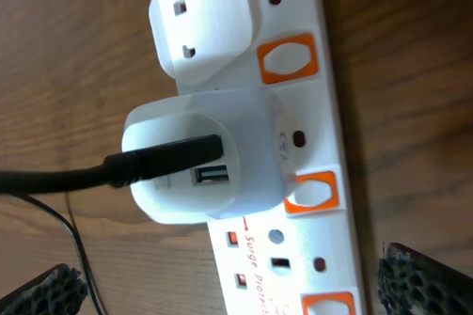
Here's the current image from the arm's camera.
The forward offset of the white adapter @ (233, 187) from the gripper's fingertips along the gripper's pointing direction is 0.017 metres.
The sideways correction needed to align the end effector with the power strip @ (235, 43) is 0.007 metres to the right.
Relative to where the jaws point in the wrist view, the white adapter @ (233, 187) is 0.024 metres up.
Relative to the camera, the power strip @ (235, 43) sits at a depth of 0.120 metres.
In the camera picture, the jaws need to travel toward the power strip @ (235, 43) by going up.
